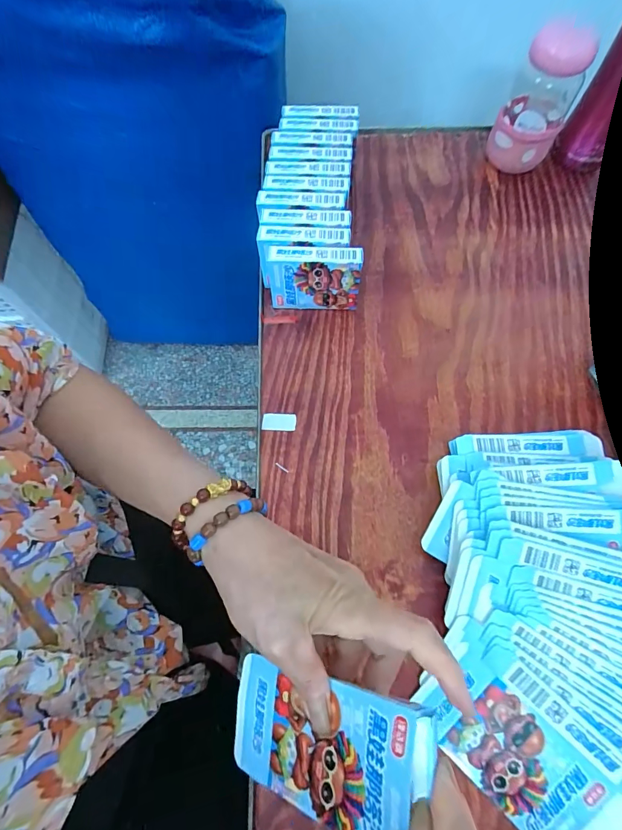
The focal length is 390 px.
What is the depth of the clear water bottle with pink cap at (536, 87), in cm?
45.4
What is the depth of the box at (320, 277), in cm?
40.4
